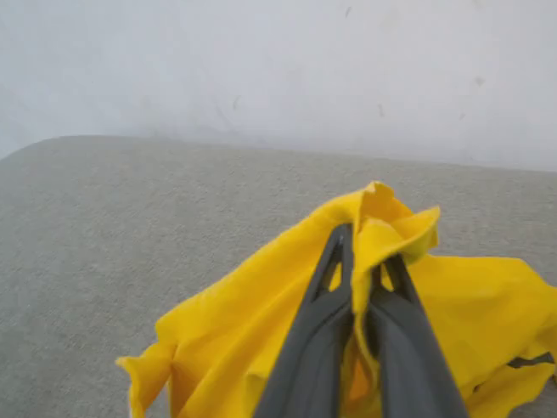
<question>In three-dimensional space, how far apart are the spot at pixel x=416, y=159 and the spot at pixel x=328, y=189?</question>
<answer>23.2 centimeters</answer>
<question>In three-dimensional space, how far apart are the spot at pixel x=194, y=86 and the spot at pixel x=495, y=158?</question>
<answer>45.7 centimeters</answer>
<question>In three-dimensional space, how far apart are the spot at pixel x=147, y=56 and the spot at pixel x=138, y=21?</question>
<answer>5.5 centimeters</answer>
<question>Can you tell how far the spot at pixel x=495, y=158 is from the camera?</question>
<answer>49.9 centimeters</answer>
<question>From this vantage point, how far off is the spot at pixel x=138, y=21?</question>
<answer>63.5 centimeters</answer>
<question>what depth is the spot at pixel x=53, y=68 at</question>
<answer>81.1 centimeters</answer>
